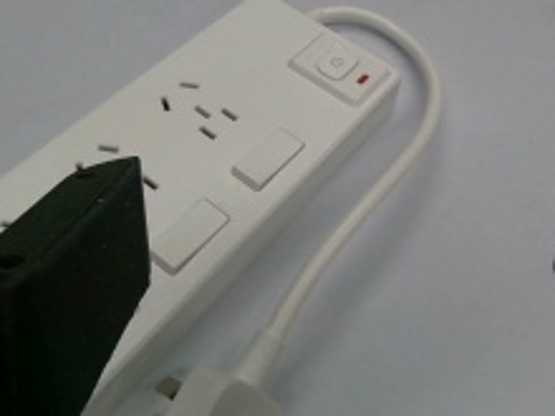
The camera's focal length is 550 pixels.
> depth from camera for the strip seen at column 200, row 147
21.8 centimeters
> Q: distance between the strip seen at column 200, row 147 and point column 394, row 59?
12.1 centimeters
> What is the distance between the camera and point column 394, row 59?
27.7 centimeters
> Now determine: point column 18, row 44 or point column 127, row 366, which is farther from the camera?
point column 18, row 44
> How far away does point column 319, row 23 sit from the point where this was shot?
25.4 centimeters
